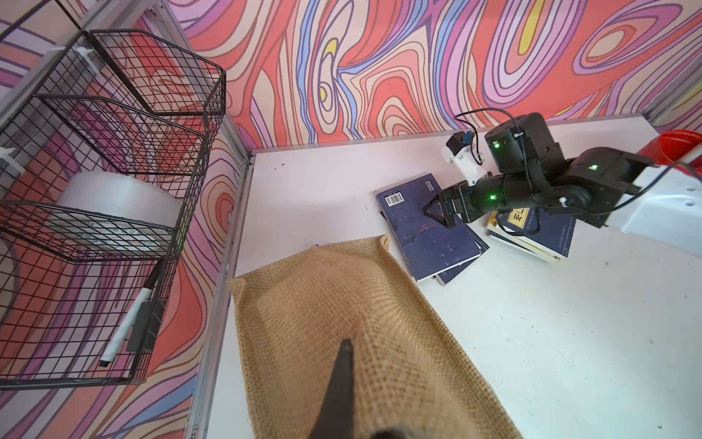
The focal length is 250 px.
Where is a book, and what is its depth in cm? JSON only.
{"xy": [437, 247], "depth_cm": 49.6}
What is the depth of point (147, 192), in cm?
25.0
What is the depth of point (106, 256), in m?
0.285
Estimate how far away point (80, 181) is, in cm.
22.8
